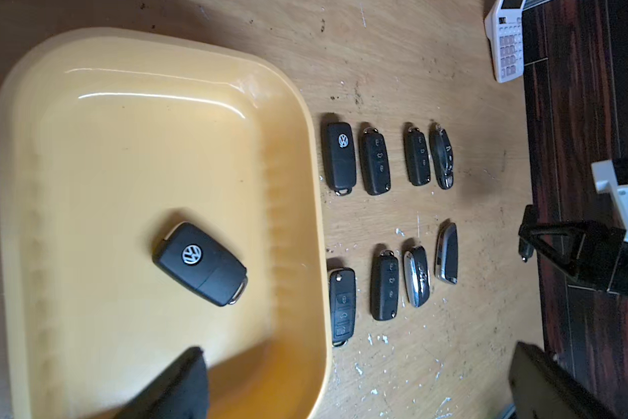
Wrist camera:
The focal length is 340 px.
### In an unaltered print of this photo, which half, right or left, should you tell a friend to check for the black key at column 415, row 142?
right

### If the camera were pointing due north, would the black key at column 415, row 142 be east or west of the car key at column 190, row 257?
east

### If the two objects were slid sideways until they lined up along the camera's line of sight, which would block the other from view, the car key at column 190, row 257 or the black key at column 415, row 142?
the car key

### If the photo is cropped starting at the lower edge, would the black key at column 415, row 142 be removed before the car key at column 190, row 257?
no

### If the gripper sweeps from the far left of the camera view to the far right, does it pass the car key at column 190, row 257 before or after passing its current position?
before

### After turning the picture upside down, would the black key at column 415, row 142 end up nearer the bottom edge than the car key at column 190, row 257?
yes

